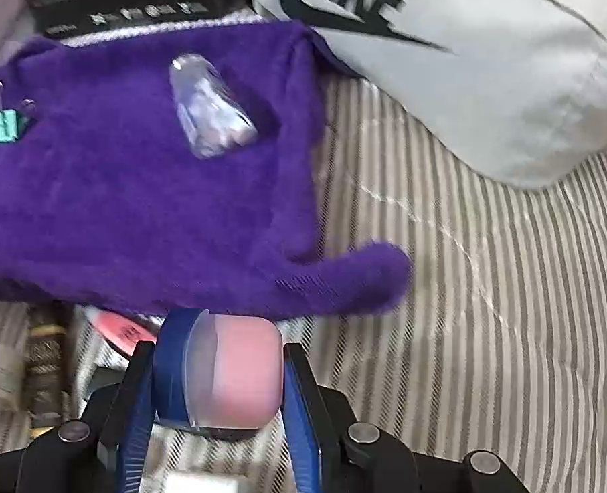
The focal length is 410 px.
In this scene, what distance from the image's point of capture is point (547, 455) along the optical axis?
15.3 centimetres

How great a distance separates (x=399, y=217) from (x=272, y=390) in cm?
14.2

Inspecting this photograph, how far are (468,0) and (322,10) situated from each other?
10.9 centimetres

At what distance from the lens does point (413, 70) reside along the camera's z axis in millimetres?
216

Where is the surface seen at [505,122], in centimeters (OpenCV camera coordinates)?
(10.9, -6.3, 19.1)

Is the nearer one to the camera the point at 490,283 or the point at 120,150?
the point at 490,283

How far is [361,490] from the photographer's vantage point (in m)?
0.066

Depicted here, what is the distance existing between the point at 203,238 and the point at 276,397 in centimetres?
12.4

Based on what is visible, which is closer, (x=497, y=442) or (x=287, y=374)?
(x=287, y=374)

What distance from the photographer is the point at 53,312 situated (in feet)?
0.609

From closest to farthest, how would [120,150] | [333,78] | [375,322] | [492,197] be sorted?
[375,322], [492,197], [120,150], [333,78]

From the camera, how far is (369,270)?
0.536 ft

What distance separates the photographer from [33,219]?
0.223m

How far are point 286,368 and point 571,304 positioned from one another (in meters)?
0.175

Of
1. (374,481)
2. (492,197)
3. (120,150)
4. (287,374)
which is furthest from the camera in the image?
(120,150)

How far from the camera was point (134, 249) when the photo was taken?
209mm

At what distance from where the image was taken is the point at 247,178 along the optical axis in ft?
0.757

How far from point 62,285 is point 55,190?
4.00 inches

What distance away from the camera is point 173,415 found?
9.8cm

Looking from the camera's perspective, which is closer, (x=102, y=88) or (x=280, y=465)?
(x=280, y=465)

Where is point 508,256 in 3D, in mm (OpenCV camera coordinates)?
(113, 5, 207)

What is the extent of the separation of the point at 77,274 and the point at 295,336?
0.342ft

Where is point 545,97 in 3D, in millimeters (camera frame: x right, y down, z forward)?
(119, -68, 164)
